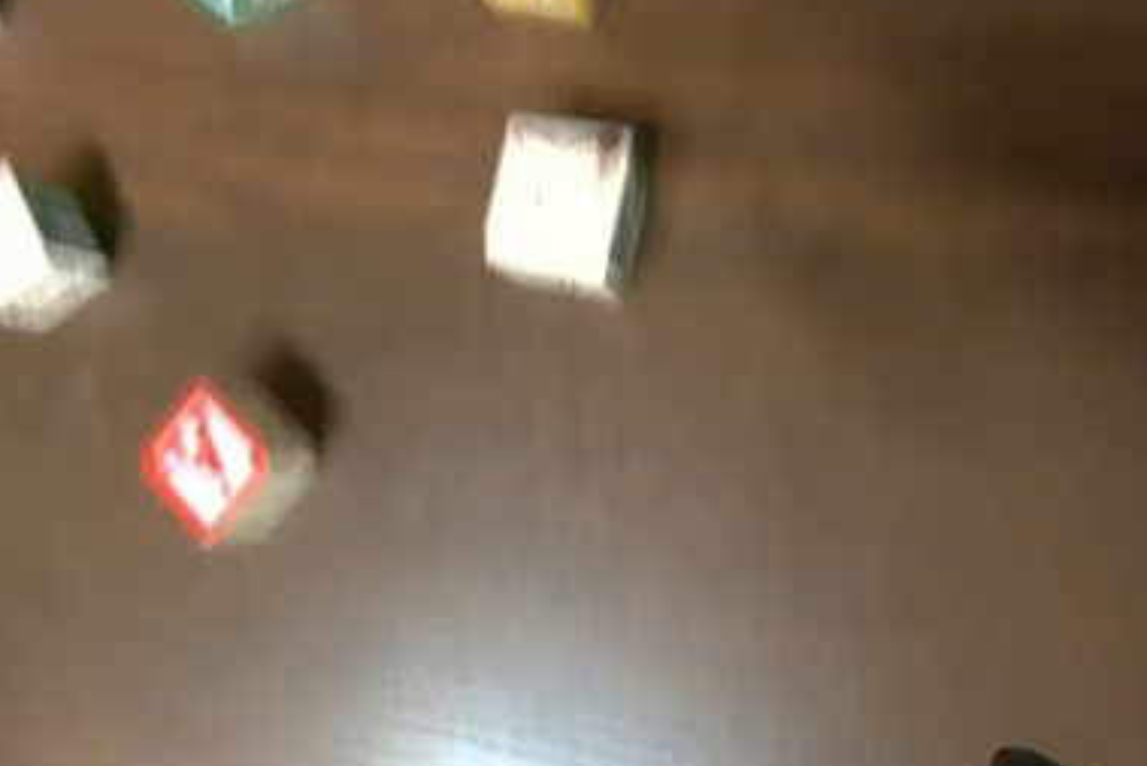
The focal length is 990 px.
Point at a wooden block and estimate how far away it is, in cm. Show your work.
Pixel: (570, 195)
Edge pixels: (552, 286), (584, 122)
Apparent size = sqrt((584 - 552)**2 + (286 - 122)**2) = 167 px
Real size ~ 3.8 cm
Depth = focal length * real size / apparent size = 990 * 3.8 / 167 = 22.5 cm
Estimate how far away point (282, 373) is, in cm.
28.3
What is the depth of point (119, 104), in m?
0.298
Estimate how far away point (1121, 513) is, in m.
0.218
